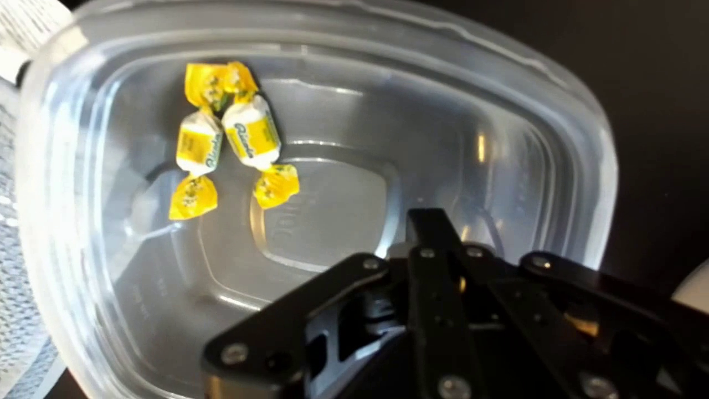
Input: How far off is the point at (x=369, y=315) from whoever took this picture? (in cm)
Output: The z-distance from the camera to the point at (x=369, y=315) is 12.3 cm.
Input: Say the depth of the point at (x=133, y=177). (in cm)
Output: The photo places the point at (x=133, y=177) at a depth of 16.1 cm.
Input: At what distance from the camera does the point at (x=648, y=128) appear? (in cm)
Output: The z-distance from the camera to the point at (x=648, y=128) is 16.2 cm.
Input: The point at (x=271, y=64) is less than 24 cm from camera, true? Return a boolean.
Output: True
Input: Work out how far the point at (x=278, y=107) is from the camera's viewpoint. (in cm)
Output: Seen from the camera, the point at (x=278, y=107) lies at a depth of 15.7 cm.
Input: How far off is the point at (x=525, y=55) from whoever took this picture? (in cm)
Output: Judging by eye, the point at (x=525, y=55) is 14.7 cm from the camera.
Input: Determine whether the point at (x=402, y=116) is positioned at a distance of less than 11 cm from the camera. Return a boolean.
Output: False
